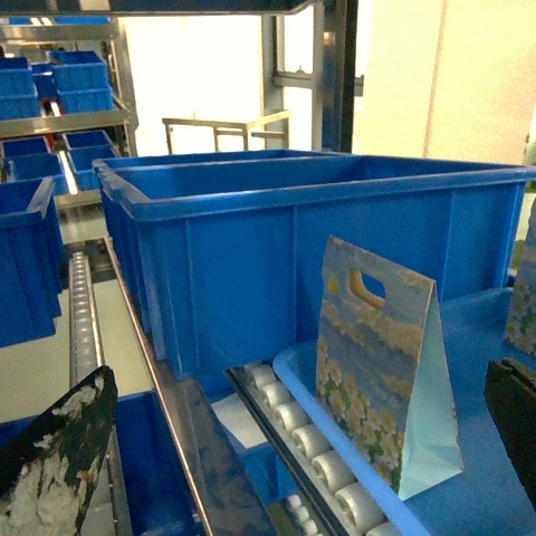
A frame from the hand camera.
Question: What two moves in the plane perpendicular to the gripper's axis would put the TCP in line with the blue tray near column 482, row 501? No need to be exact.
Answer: 5 inches right / 8 inches down.

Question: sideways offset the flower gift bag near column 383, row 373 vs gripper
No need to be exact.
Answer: 3 inches right.

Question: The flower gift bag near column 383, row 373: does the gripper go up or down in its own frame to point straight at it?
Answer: Down.

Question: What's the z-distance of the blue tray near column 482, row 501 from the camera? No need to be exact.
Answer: 12 inches.

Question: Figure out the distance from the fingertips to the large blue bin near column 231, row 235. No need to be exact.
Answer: 12 inches.

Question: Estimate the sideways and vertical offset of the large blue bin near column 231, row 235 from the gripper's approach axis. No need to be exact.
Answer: 2 inches left / 4 inches down.

